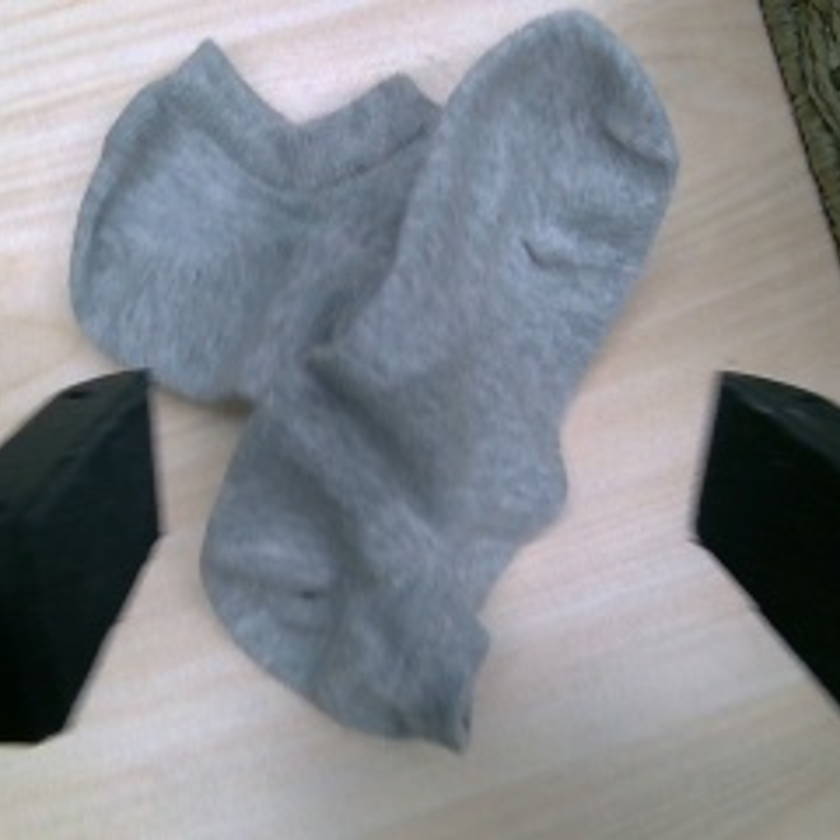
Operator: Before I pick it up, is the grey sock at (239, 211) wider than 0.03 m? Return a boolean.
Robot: true
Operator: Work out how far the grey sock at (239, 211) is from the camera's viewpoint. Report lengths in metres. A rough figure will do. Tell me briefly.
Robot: It's about 0.18 m away.
